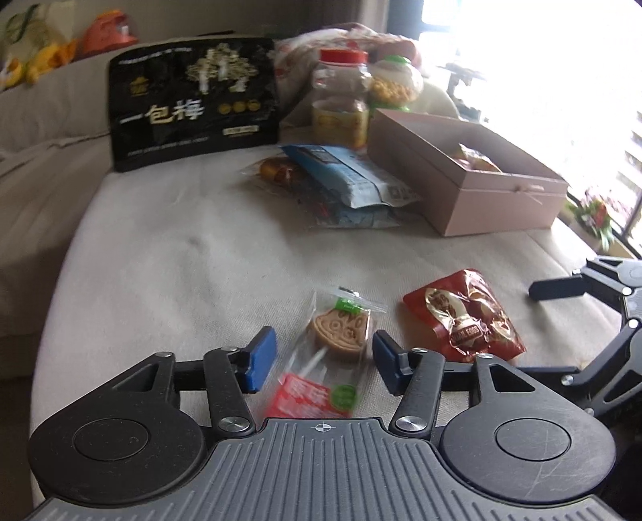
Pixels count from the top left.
Between the surface at (73, 188) and the red snack pouch at (466, 317), the lens is nearest to the red snack pouch at (466, 317).
Along the camera's viewing axis, the surface at (132, 218) is 243mm out.
Of the surface at (520, 325) and the surface at (189, 83), the one in front from the camera's view is the surface at (520, 325).
Measured point to point, the surface at (520, 325) and the red snack pouch at (466, 317) are 66mm apart.
The surface at (206, 273) is at a depth of 201mm.
The distance between the camera and the surface at (418, 47) comes out to 405mm.
The vector from the surface at (189, 83) to the surface at (206, 273) has a length of 279mm.
